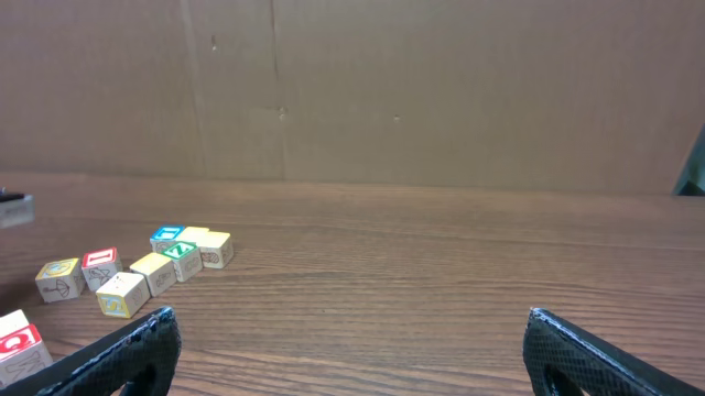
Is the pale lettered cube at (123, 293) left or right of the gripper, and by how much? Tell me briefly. 21.3 centimeters left.
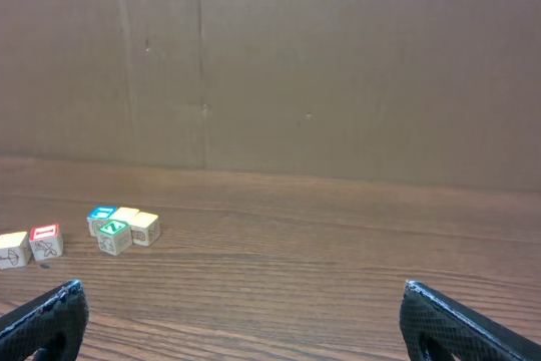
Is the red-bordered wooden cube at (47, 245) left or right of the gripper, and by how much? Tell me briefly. 23.8 centimeters left.
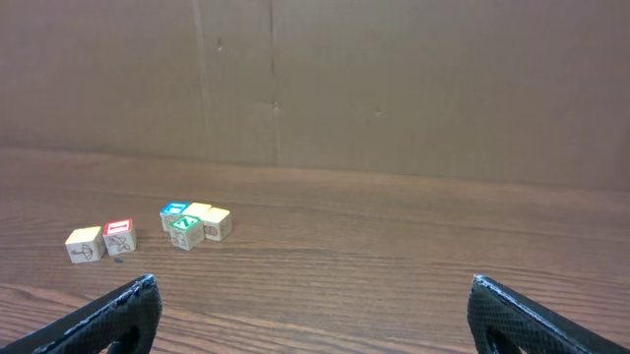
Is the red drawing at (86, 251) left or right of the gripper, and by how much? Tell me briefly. 27.3 centimeters left.
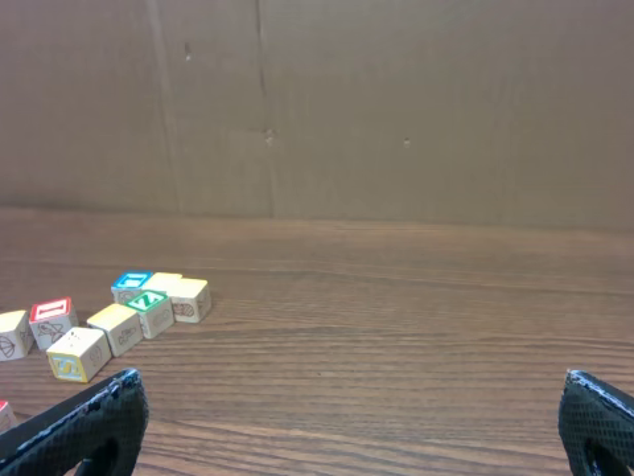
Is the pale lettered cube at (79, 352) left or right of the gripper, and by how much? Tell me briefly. 21.3 centimeters left.
